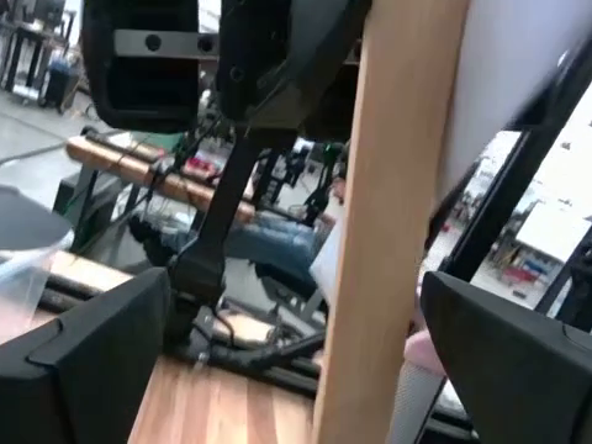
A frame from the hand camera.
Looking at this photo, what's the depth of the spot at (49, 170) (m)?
about 3.070 m
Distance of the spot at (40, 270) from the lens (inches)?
about 18.1 in
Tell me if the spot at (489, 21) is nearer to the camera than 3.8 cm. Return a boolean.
false
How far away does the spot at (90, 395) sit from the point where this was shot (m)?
about 0.065 m
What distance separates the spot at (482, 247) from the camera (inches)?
about 23.6 in
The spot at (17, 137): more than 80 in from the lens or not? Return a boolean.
true
